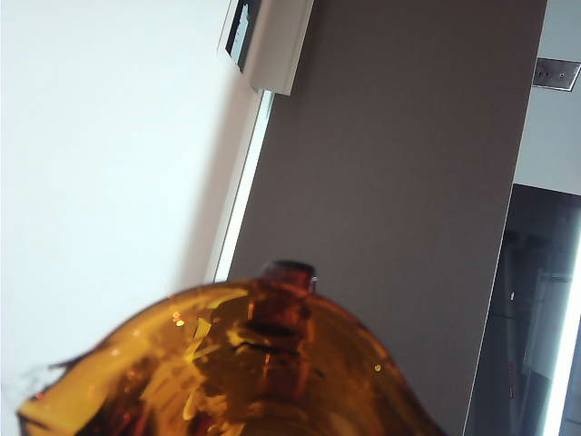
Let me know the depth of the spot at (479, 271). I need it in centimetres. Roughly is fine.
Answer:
That's 47 centimetres.
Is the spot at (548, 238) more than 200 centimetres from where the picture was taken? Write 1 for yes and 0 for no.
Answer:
1
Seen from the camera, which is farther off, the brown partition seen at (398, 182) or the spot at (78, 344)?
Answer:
The brown partition seen at (398, 182), it's more distant.
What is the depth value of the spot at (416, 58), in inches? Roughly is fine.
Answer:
Maybe 21 inches.
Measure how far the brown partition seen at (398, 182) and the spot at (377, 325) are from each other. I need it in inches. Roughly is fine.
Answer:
They're about 7 inches apart.
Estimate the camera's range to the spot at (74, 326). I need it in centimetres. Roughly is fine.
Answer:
32 centimetres from the camera.
